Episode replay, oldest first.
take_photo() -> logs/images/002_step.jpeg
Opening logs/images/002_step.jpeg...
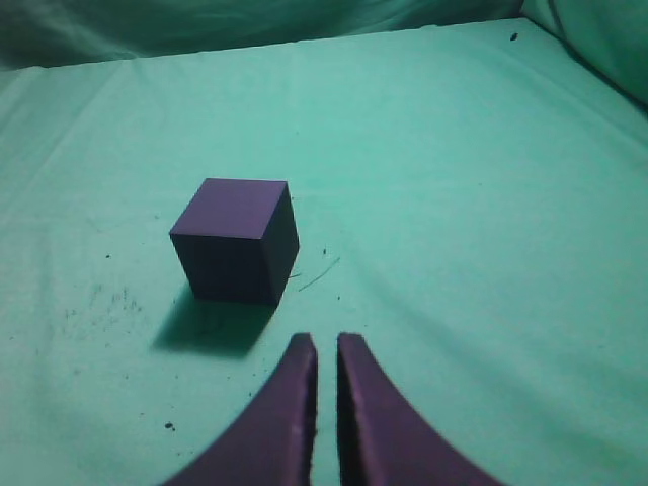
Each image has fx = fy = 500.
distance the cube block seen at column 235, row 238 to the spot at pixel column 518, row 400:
16.8 cm.
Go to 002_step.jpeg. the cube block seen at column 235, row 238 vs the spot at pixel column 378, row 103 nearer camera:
The cube block seen at column 235, row 238.
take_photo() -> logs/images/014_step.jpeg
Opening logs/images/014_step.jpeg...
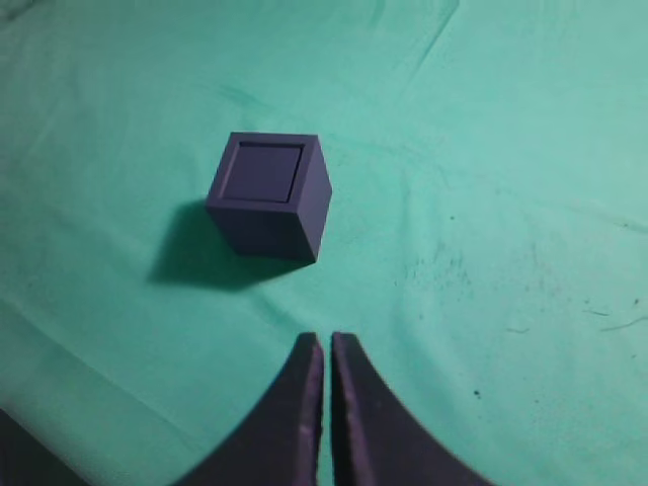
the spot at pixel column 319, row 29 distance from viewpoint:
63.9 cm.
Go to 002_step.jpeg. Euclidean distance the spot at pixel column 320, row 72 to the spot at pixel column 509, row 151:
25.8 cm.
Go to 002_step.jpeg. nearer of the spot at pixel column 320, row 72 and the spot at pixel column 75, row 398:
The spot at pixel column 75, row 398.
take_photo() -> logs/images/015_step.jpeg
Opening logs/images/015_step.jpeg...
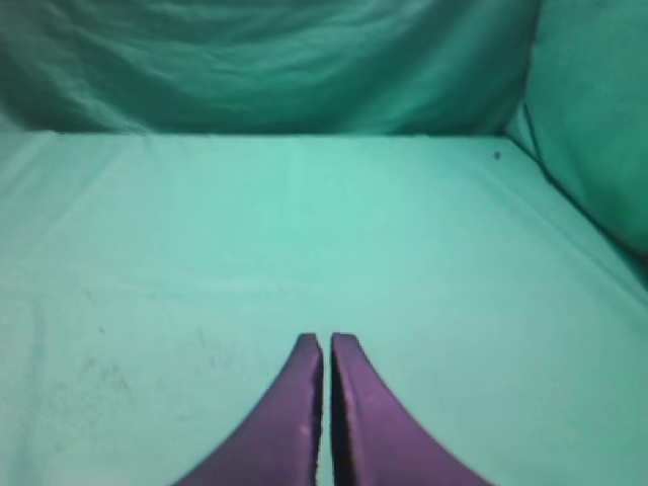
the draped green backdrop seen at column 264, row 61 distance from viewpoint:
66.7 cm.
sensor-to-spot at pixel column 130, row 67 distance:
68.3 cm.
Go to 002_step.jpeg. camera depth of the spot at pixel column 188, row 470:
6.5 cm.
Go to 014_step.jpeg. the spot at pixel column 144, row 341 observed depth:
44.5 cm.
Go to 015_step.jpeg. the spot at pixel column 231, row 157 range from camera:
65.8 cm.
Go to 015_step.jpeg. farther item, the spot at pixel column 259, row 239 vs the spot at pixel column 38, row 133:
The spot at pixel column 38, row 133.
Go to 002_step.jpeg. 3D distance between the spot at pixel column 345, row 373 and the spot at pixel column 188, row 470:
3.6 cm.
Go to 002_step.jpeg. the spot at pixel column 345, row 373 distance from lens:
9.4 cm.
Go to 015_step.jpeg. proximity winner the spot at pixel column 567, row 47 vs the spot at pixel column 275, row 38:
The spot at pixel column 567, row 47.
